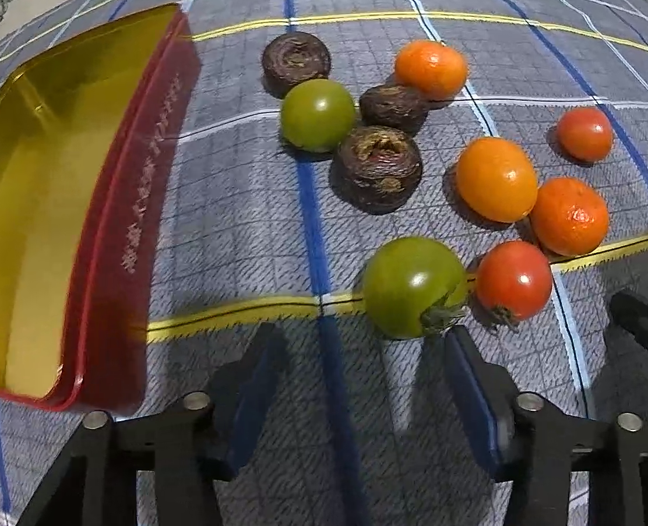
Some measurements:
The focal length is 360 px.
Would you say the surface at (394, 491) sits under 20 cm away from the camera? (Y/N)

Y

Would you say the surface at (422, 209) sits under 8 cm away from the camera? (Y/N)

N

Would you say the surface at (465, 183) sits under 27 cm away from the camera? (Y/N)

Y

